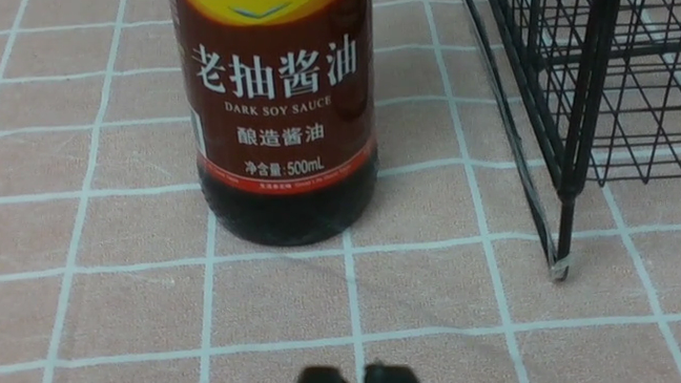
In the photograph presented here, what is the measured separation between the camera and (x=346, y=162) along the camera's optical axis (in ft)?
1.069

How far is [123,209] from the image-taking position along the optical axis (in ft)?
1.205

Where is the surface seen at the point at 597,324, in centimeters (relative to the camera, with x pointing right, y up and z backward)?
(8.5, -4.4, -31.3)

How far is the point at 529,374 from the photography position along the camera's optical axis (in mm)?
300

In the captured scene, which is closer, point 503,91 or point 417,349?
point 417,349

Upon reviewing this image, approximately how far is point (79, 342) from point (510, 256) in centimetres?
15.2

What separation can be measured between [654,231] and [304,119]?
13.7 centimetres

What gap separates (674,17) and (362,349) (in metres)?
0.220

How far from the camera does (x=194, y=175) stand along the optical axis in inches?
14.97

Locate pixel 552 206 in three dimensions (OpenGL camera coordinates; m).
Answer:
(0.079, -0.006, -0.354)

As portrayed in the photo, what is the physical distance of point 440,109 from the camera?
0.405 meters

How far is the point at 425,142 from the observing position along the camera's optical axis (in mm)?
389

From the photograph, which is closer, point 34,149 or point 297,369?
point 297,369

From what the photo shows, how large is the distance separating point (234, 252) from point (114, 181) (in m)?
0.068

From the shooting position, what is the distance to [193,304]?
33.0 cm

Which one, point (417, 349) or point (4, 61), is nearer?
point (417, 349)

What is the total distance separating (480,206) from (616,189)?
52 mm

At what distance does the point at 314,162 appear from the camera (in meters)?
0.317

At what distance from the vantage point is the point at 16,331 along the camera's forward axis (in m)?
0.324

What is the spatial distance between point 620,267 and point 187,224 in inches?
6.25

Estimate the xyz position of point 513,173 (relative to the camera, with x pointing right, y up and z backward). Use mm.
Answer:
(68, 7, -372)
